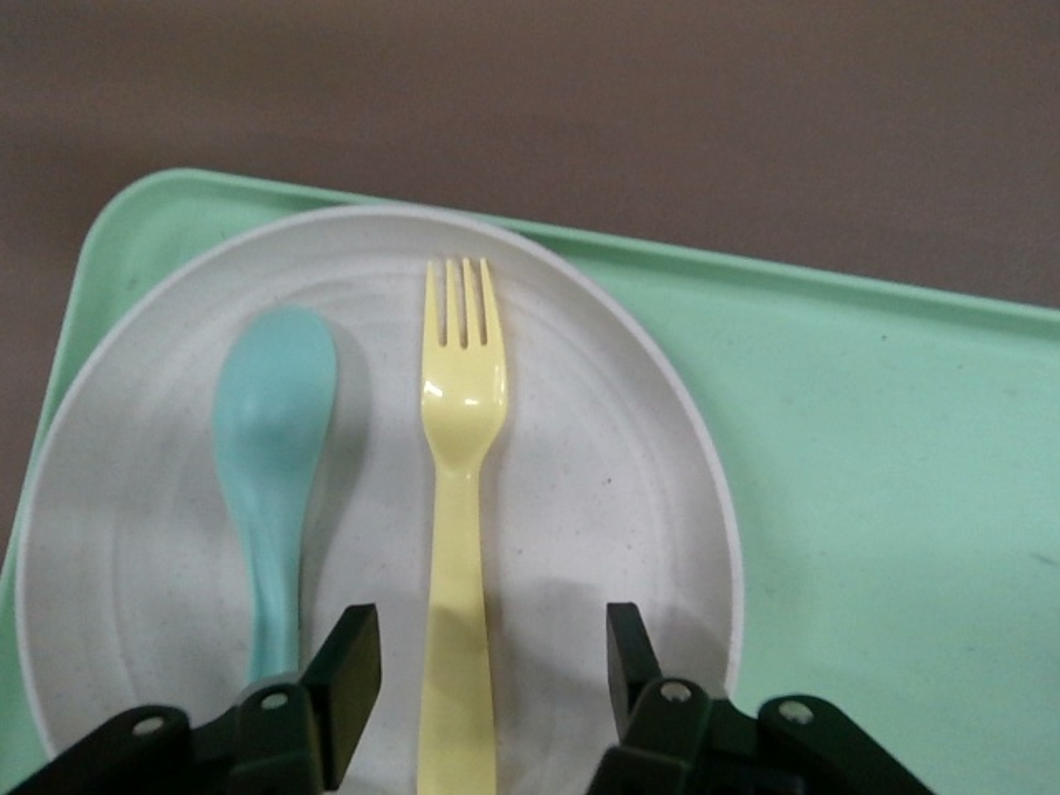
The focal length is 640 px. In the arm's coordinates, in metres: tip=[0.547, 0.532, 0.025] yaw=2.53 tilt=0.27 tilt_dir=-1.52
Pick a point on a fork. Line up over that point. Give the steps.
Fork: pixel (466, 373)
Going straight down, the gripper lands at: (506, 616)
Error right in the picture: about -0.008 m
Error up in the picture: about 0.069 m
Picture right, in the arm's axes = (cos(yaw), sin(yaw)) = (cos(2.53), sin(2.53)) = (-0.819, 0.574)
Picture up, in the arm's axes = (-sin(yaw), cos(yaw)) = (-0.574, -0.819)
Move = error right * picture right + error up * picture up = -0.008 * (-0.819, 0.574) + 0.069 * (-0.574, -0.819) = (-0.033, -0.061) m
Target = tip + move = (0.547, 0.532) + (-0.033, -0.061) = (0.514, 0.471) m
Length of the move = sqrt((-0.033)^2 + (-0.061)^2) = 0.069 m
Lined up already (within 0.02 m)? 0.069 >= 0.02, so no
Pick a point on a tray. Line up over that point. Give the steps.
Tray: pixel (881, 414)
Going straight down, the gripper lands at: (506, 616)
Error right in the picture: about 0.104 m
Error up in the picture: about 0.055 m
Picture right, in the arm's axes = (cos(yaw), sin(yaw)) = (cos(2.53), sin(2.53)) = (-0.819, 0.574)
Picture up, in the arm's axes = (-sin(yaw), cos(yaw)) = (-0.574, -0.819)
Move = error right * picture right + error up * picture up = 0.104 * (-0.819, 0.574) + 0.055 * (-0.574, -0.819) = (-0.117, 0.015) m
Target = tip + move = (0.547, 0.532) + (-0.117, 0.015) = (0.430, 0.547) m
Length of the move = sqrt((-0.117)^2 + 0.015^2) = 0.118 m
Lined up already (within 0.02 m)? 0.118 >= 0.02, so no
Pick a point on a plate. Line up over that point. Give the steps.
Plate: pixel (605, 492)
Going straight down, the gripper lands at: (506, 616)
Error right in the picture: about 0.029 m
Error up in the picture: about 0.035 m
Picture right, in the arm's axes = (cos(yaw), sin(yaw)) = (cos(2.53), sin(2.53)) = (-0.819, 0.574)
Picture up, in the arm's axes = (-sin(yaw), cos(yaw)) = (-0.574, -0.819)
Move = error right * picture right + error up * picture up = 0.029 * (-0.819, 0.574) + 0.035 * (-0.574, -0.819) = (-0.044, -0.012) m
Target = tip + move = (0.547, 0.532) + (-0.044, -0.012) = (0.503, 0.520) m
Length of the move = sqrt((-0.044)^2 + (-0.012)^2) = 0.046 m
Lined up already (within 0.02 m)? 0.046 >= 0.02, so no
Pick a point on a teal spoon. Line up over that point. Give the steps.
Teal spoon: pixel (274, 396)
Going straight down, the gripper lands at: (506, 616)
Error right in the picture: about -0.063 m
Error up in the picture: about 0.063 m
Picture right, in the arm's axes = (cos(yaw), sin(yaw)) = (cos(2.53), sin(2.53)) = (-0.819, 0.574)
Picture up, in the arm's axes = (-sin(yaw), cos(yaw)) = (-0.574, -0.819)
Move = error right * picture right + error up * picture up = -0.063 * (-0.819, 0.574) + 0.063 * (-0.574, -0.819) = (0.015, -0.088) m
Target = tip + move = (0.547, 0.532) + (0.015, -0.088) = (0.562, 0.444) m
Length of the move = sqrt(0.015^2 + (-0.088)^2) = 0.089 m
Lined up already (within 0.02 m)? 0.089 >= 0.02, so no
